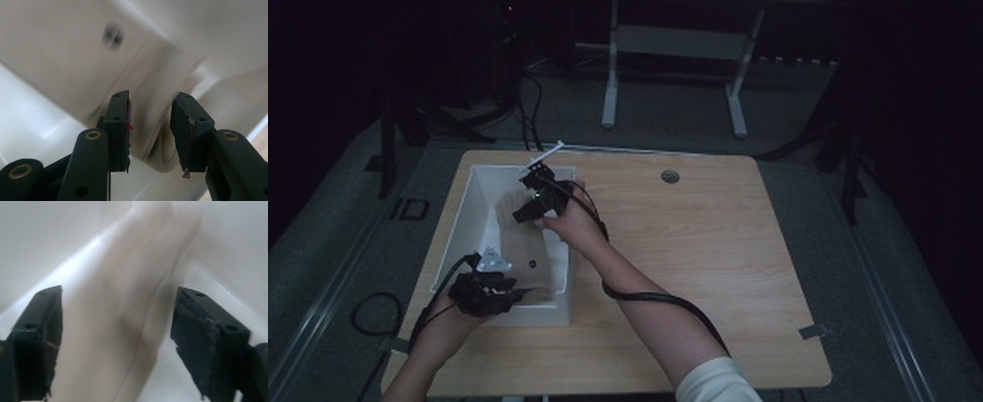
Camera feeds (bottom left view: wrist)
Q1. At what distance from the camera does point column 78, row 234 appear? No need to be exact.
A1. Its depth is about 9in.

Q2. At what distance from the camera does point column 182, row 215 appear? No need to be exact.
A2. Its depth is about 8in.

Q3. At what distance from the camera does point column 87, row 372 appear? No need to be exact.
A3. Its depth is about 8in.

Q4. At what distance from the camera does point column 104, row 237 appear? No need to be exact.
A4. Its depth is about 10in.

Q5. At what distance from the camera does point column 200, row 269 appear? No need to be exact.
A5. Its depth is about 9in.

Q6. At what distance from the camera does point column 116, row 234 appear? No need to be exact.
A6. Its depth is about 10in.

